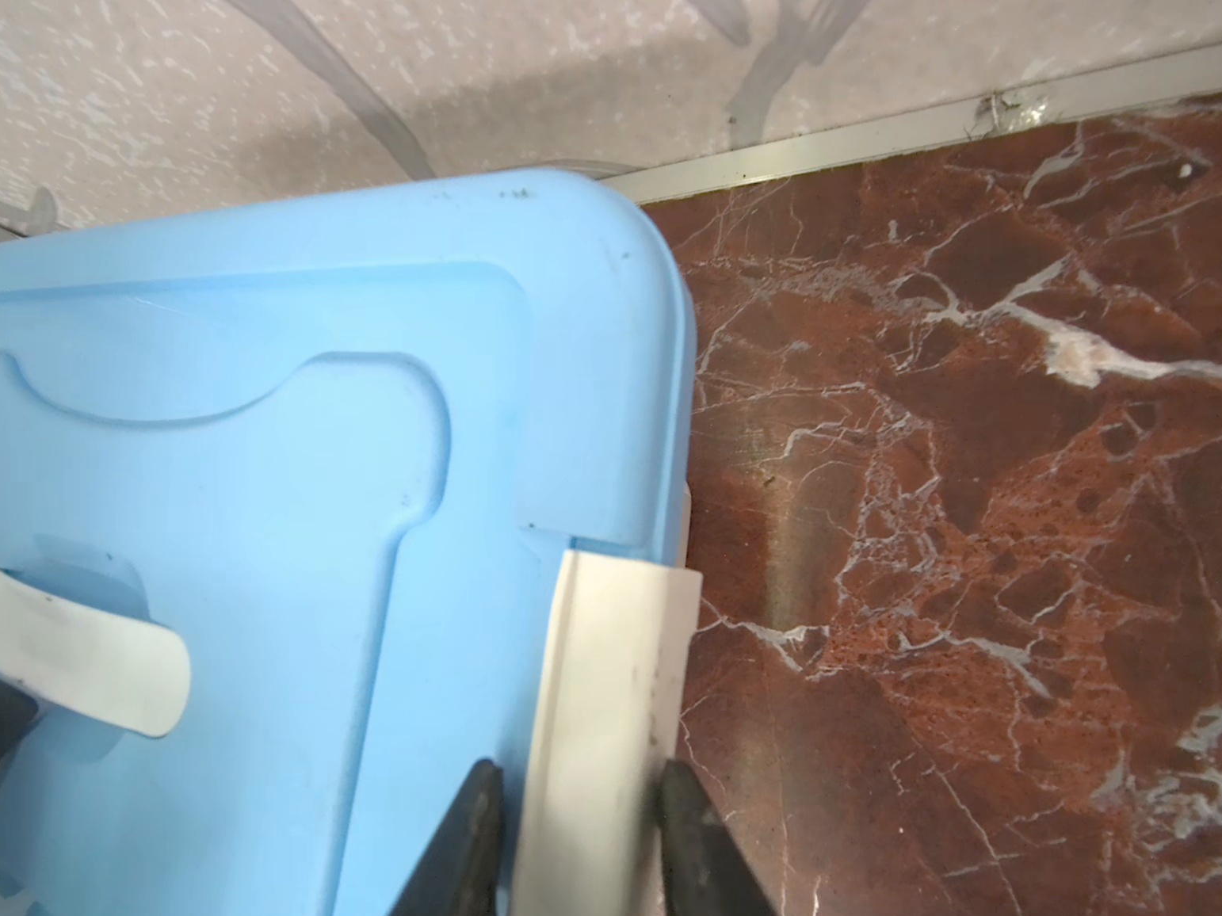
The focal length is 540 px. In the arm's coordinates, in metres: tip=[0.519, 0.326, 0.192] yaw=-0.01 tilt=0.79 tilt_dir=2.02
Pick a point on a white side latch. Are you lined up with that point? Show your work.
White side latch: pixel (606, 700)
Spot straight below the gripper: (567, 785)
Gap right in the picture ≈ 0.010 m
Gap up in the picture ≈ 0.015 m
Picture right, in the arm's axes = (cos(yaw), sin(yaw)) = (cos(-0.01), sin(-0.01)) = (1.000, -0.010)
Picture up, in the arm's axes = (-sin(yaw), cos(yaw)) = (0.010, 1.000)
Move = gap right · picture right + gap up · picture up = 0.010 · (1.000, -0.010) + 0.015 · (0.010, 1.000) = (0.010, 0.015) m
Goal = tip + move = (0.519, 0.326) + (0.010, 0.015) = (0.529, 0.341) m
Length of the move = √(0.010² + 0.015²) = 0.018 m
Lined up (within 0.02 m)? 0.018 < 0.02, so yes
